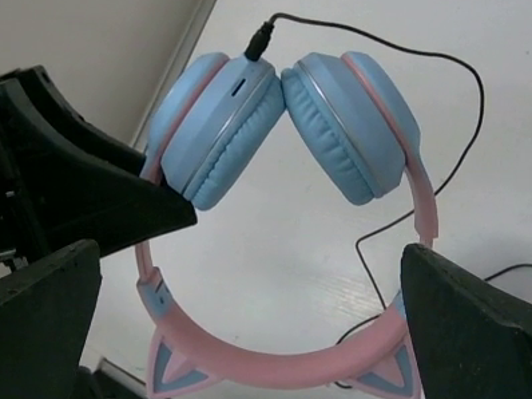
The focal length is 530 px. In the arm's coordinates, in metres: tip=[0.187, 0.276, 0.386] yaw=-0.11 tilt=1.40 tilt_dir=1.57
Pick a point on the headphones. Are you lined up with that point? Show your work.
Headphones: at (353, 118)
Where the gripper would land if it went straight down: (510, 396)
Error right in the picture: about 0.000 m
Error up in the picture: about 0.101 m
Picture right, in the arm's axes = (cos(yaw), sin(yaw)) = (cos(-0.11), sin(-0.11)) = (0.994, -0.110)
Picture up, in the arm's axes = (-sin(yaw), cos(yaw)) = (0.110, 0.994)
Move = error right * picture right + error up * picture up = 0.000 * (0.994, -0.110) + 0.101 * (0.110, 0.994) = (0.011, 0.100) m
Goal = tip + move = (0.187, 0.276) + (0.011, 0.100) = (0.198, 0.376) m
Distance to move = sqrt(0.011^2 + 0.100^2) = 0.101 m
Lined up (within 0.02 m)? 0.101 >= 0.02, so no
